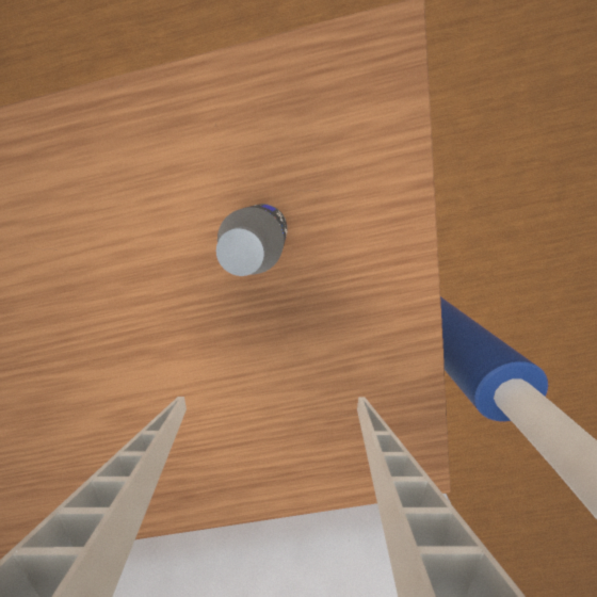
Q: If I'm looking through this camera, how far away is the bottle at (x=246, y=244), in inches? No need to be exact. Say it as you would aloud.
A: Seven inches
Q: From this vantage point, how far off is point (x=80, y=219), in inches? No need to be exact. Say it as you would aloud.
A: Twelve inches
Q: What's the depth of point (x=192, y=413) in this frame, in inches? No need to be exact. Say it as you would aloud.
A: Sixteen inches
Q: Please tell me the depth of point (x=545, y=477) as seen from the camera. Answer in inches. No need to be exact. Say it as you would aloud.
A: Sixty-one inches
Q: Depth-wise, how much farther is point (x=123, y=50) than point (x=309, y=43), in inches? No need to be exact. Say it as you would aloud.
A: Twenty-six inches
Q: Camera-to-point (x=156, y=35) range, in inches? No need to be exact. Say it as you would aloud.
A: Thirty-six inches
Q: the camera and point (x=533, y=230) more than 30 inches apart? (Y/N)
A: Y
